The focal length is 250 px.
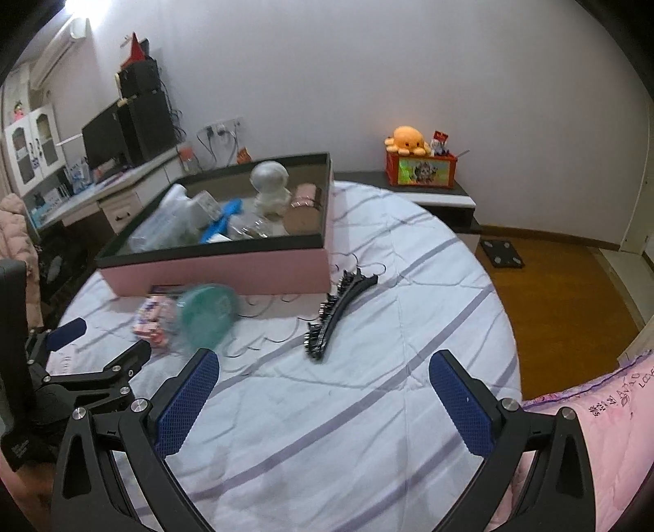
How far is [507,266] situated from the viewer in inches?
46.87

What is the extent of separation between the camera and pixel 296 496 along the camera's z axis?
0.103 m

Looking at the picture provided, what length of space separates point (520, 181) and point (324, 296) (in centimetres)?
166.8

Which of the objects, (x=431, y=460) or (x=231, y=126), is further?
(x=231, y=126)

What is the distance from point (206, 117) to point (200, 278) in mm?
1349

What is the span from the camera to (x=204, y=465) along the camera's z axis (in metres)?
0.117

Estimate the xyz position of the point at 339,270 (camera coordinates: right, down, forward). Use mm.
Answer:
(17, -9, 238)

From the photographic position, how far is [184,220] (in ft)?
0.924

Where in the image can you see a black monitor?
(108, 137)

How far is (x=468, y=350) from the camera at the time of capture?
15.9 cm

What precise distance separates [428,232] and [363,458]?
23.8 centimetres

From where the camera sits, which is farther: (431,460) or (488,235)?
(488,235)

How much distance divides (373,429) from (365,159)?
1.327 m

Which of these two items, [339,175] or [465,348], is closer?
[465,348]

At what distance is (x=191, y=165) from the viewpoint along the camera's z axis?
1.165 metres

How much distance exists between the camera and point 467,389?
7.3 centimetres

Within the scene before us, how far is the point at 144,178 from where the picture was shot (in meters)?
0.888

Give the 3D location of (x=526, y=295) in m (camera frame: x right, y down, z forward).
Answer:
(1.106, 0.084, 1.033)
